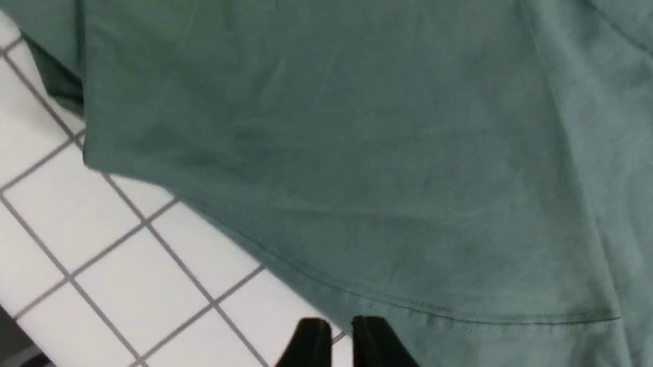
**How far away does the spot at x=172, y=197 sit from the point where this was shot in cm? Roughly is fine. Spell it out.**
twenty-seven centimetres

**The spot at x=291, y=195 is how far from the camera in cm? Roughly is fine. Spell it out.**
twenty-seven centimetres

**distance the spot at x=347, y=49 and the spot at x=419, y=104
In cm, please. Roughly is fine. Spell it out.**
four centimetres

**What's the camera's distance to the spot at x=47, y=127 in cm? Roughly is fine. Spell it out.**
twenty-six centimetres

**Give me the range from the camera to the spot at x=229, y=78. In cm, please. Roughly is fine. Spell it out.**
twenty-seven centimetres

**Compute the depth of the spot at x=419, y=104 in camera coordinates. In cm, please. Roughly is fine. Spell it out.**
twenty-eight centimetres

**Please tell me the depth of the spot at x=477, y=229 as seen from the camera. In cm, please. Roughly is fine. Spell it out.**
twenty-eight centimetres

